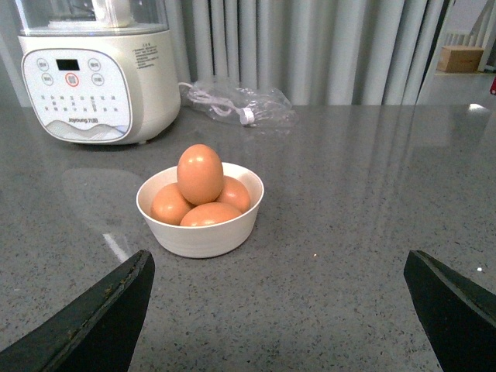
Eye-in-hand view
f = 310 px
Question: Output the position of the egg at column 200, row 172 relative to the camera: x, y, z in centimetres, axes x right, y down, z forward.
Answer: [-4.2, -1.5, 26.8]

